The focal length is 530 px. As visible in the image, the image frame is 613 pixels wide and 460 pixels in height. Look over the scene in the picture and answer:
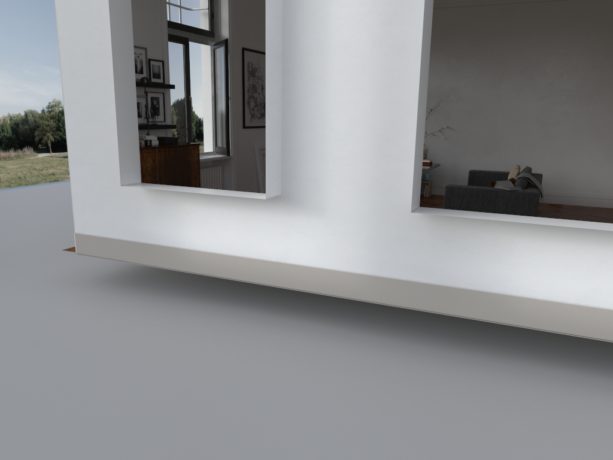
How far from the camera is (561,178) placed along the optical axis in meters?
10.1

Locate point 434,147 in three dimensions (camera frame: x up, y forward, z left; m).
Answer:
(1.94, 10.95, -2.64)

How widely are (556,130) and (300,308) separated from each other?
7027 millimetres

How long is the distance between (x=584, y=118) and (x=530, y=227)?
696cm

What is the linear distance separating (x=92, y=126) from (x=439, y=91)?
287 inches

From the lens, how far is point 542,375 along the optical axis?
427 cm

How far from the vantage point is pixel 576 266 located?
3.98 m

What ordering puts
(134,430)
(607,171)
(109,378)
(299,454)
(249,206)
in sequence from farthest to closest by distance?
(607,171)
(249,206)
(109,378)
(134,430)
(299,454)

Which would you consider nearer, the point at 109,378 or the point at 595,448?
the point at 595,448

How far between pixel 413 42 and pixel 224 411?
3.10 m

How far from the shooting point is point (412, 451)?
3.28 m

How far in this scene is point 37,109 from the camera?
925 cm

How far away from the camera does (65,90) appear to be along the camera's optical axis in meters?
5.70

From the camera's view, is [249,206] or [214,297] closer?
[249,206]

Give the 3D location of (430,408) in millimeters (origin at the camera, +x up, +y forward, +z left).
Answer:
(-1181, 3753, -878)

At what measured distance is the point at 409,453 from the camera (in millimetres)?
3251

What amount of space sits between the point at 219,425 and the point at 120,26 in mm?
3779

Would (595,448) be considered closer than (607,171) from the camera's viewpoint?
Yes

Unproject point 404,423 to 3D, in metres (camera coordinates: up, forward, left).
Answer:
(-1.22, 3.57, -0.66)

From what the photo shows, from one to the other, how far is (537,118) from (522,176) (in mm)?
3068

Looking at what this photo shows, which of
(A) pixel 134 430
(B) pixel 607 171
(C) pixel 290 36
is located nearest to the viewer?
(A) pixel 134 430

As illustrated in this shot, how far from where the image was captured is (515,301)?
422cm

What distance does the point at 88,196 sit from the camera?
19.3 feet
